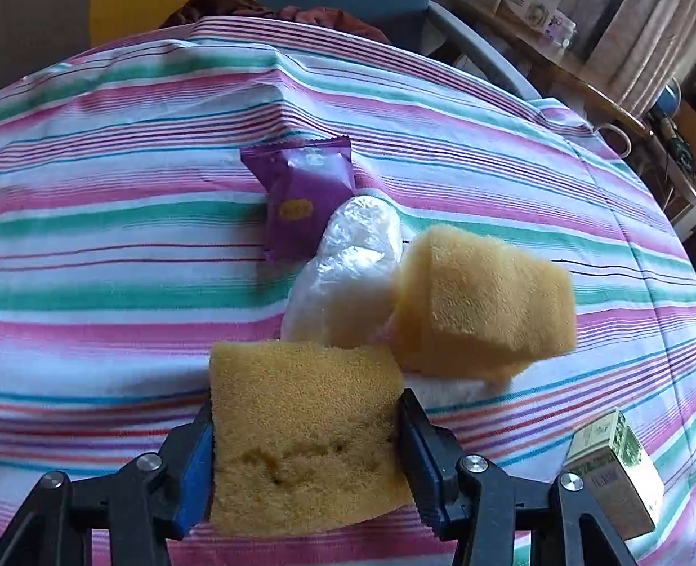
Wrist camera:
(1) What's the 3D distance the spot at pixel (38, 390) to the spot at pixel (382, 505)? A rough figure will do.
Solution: Just about 5 inches.
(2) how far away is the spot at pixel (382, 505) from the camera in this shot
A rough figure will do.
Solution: Estimated at 3 inches.
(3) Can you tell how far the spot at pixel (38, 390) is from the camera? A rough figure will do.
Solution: The camera is 4 inches from the spot at pixel (38, 390).
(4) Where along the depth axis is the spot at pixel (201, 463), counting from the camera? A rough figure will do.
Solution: It's roughly 3 inches from the lens.
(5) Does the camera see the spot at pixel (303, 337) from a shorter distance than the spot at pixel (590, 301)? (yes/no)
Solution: Yes.
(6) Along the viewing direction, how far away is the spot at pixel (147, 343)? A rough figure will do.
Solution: 5 inches, roughly.
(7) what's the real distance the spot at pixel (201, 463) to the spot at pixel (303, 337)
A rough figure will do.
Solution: Around 2 inches.
